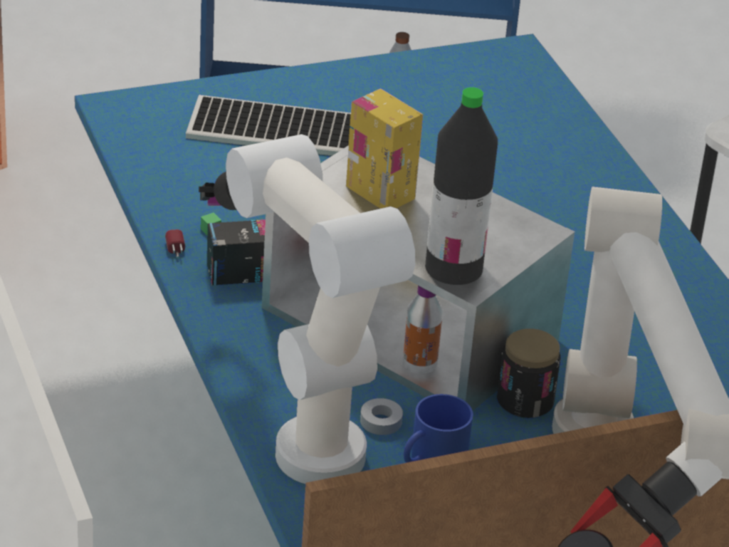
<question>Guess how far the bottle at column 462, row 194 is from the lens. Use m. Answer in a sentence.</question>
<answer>It's roughly 3.25 m from the lens.</answer>
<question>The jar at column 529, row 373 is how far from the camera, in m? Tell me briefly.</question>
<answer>3.38 m, roughly.</answer>
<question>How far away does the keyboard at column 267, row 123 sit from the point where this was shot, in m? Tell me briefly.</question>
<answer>Approximately 4.03 m.</answer>
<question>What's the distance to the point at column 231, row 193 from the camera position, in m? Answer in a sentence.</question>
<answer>The depth is 3.29 m.</answer>
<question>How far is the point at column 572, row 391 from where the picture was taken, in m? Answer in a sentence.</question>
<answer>That's 3.33 m.</answer>
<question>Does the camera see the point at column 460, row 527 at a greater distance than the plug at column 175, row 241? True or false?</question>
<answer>false</answer>
